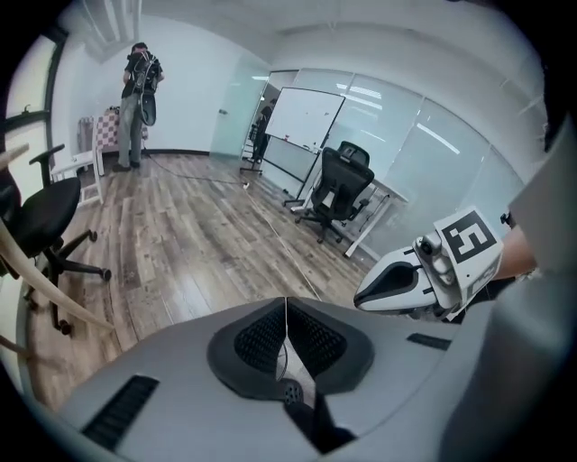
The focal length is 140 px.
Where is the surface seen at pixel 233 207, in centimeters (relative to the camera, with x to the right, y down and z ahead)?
(-56.8, -26.3, 141.0)

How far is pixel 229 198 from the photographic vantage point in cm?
152.8

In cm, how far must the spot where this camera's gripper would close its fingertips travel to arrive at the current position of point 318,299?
93.7

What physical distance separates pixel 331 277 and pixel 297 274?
336 millimetres

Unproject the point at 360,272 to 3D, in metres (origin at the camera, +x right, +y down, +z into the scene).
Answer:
(0.826, 0.452, 1.362)

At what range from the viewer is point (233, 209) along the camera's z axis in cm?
136.9

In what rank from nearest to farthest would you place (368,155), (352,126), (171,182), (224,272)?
(224,272)
(368,155)
(171,182)
(352,126)

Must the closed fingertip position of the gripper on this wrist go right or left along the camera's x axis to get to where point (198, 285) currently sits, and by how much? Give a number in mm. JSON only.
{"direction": "left", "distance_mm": 495}

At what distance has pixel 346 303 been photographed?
3.136 feet

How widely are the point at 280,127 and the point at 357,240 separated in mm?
2068

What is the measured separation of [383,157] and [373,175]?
962mm

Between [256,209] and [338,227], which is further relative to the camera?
[338,227]

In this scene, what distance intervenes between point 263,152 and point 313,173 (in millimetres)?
1478

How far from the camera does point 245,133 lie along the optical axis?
280.2 cm

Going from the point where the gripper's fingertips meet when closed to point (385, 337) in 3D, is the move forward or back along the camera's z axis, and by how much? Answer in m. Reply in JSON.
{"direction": "back", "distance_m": 0.066}

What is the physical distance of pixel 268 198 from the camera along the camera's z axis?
6.371 feet

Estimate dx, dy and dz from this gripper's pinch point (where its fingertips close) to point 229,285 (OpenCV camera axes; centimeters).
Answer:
(-34.0, 27.0, 63.3)

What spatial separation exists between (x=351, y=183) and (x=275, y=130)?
172.4 cm

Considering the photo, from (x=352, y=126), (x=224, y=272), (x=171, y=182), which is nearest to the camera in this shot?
(x=224, y=272)

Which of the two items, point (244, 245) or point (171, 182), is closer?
point (244, 245)

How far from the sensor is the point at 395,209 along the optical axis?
148.7cm

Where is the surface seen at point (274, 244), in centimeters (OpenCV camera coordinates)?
(-9.7, 12.2, 119.6)

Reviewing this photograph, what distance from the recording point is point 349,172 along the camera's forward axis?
102.3 cm

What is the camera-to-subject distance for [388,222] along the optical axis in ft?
5.18

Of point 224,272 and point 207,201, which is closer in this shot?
point 224,272

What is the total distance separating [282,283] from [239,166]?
2722 mm

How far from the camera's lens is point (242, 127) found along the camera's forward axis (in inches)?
103.87
